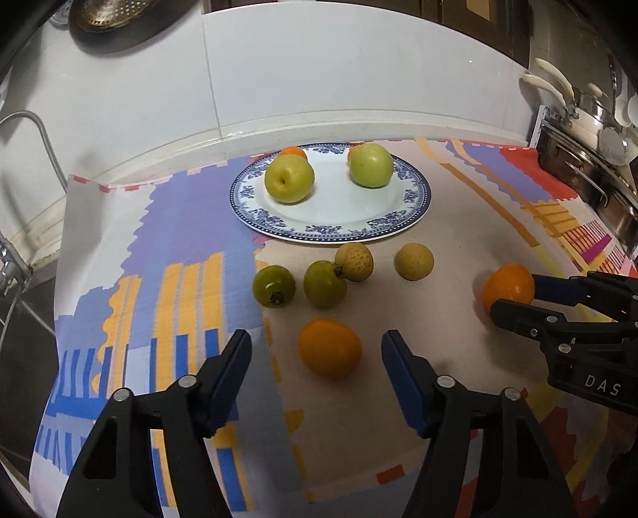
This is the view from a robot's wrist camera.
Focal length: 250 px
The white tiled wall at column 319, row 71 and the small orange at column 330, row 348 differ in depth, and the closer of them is the small orange.
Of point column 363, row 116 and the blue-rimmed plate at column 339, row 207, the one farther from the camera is point column 363, row 116.
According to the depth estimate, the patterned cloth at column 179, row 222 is 23.5 centimeters from the camera.
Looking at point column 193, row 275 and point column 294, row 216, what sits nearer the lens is point column 193, row 275.
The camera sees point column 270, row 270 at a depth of 15.3 centimeters.
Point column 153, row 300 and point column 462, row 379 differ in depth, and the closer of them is point column 462, row 379.
